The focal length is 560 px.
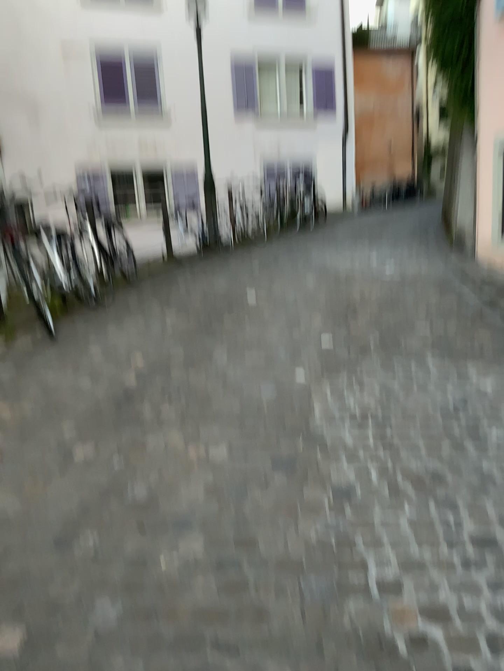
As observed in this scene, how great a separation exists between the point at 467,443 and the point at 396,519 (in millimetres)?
711

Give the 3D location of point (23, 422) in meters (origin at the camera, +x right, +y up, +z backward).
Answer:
(-1.21, -0.50, -2.97)

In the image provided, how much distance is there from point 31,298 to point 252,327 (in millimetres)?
1721

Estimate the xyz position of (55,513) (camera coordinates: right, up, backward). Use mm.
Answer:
(-757, -719, -2162)

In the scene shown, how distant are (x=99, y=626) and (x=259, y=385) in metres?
1.86

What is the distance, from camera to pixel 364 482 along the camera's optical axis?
7.52 feet

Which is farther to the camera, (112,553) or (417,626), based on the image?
(112,553)

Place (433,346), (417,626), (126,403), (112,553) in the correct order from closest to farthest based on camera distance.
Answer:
1. (417,626)
2. (112,553)
3. (126,403)
4. (433,346)

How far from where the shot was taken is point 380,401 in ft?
10.0

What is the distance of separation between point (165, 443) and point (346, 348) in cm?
168

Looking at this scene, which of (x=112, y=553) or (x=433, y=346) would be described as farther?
(x=433, y=346)

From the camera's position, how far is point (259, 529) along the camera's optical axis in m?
2.03

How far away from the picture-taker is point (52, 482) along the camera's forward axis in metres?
2.39

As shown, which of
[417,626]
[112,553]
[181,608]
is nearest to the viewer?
[417,626]

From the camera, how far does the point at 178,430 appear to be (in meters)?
2.82

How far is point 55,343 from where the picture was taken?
4195 mm

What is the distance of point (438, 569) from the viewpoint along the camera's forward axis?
1.79 metres

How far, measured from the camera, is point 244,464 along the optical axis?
249 centimetres

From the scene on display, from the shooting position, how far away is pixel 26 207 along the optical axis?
4.32 meters

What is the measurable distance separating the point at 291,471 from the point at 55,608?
107 centimetres

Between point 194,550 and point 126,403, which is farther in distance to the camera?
point 126,403

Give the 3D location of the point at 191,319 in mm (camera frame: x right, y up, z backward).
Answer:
(-498, 70, -4695)

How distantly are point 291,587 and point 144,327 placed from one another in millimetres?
3062
